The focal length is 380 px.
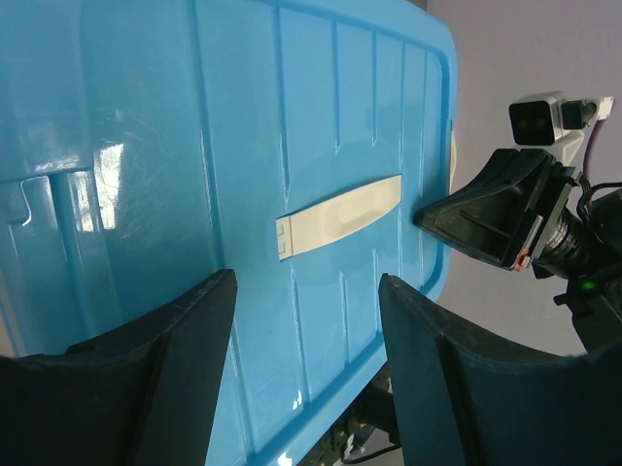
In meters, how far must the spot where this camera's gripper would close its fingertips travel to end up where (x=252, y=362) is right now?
0.050

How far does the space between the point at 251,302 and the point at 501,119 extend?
2.394 feet

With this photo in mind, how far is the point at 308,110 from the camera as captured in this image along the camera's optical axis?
175mm

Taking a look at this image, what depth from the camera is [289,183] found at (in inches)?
6.73

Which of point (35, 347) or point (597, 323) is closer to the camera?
point (35, 347)

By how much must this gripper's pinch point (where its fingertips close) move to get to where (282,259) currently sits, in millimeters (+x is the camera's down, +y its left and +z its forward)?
(-5, 11, 26)

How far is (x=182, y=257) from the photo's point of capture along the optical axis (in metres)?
0.130

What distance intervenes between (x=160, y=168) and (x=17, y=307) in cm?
5.3

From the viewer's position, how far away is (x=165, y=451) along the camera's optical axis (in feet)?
0.268

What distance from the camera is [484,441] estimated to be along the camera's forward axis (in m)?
0.064

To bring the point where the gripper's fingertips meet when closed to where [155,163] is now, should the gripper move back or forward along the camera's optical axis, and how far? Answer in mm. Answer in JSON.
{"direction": "back", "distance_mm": 32}

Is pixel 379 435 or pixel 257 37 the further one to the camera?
pixel 379 435

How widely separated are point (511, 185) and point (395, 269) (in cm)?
12.0

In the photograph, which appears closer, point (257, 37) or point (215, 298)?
point (215, 298)

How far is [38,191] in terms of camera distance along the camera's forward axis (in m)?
0.093

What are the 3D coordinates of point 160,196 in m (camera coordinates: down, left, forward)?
(-0.012, 0.048, 0.121)

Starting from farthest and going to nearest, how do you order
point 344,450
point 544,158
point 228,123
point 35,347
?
point 344,450 → point 544,158 → point 228,123 → point 35,347

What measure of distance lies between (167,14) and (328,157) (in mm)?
98

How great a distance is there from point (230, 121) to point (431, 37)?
0.186m

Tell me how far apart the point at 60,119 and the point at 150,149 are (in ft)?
0.084

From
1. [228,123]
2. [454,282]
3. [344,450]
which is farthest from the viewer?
[454,282]

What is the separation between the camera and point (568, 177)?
29.8 cm

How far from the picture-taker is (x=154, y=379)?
7.2 centimetres

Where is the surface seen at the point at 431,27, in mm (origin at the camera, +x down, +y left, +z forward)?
(-140, -81, 254)

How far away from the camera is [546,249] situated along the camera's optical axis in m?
0.328

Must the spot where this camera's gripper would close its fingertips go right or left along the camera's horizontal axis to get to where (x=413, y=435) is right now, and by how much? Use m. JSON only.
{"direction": "right", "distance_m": 0.029}

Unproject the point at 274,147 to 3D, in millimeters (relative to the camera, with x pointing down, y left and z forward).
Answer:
(-37, 15, 160)
